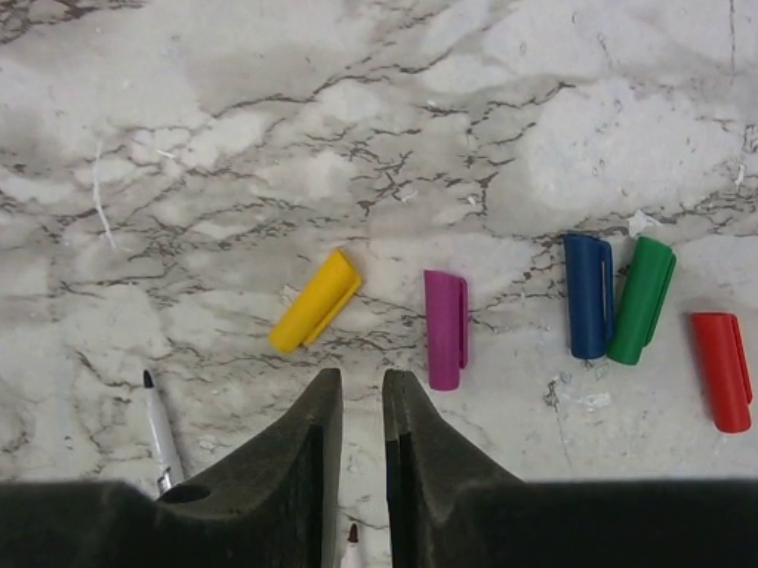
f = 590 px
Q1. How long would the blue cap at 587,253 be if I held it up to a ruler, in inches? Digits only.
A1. 1.6

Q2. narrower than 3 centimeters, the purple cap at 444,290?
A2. yes

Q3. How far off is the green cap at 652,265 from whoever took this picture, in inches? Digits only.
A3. 7.3

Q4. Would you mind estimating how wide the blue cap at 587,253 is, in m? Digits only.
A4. 0.014

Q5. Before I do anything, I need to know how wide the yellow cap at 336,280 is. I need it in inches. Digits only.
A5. 0.6

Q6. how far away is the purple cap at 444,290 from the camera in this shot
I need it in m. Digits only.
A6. 0.196

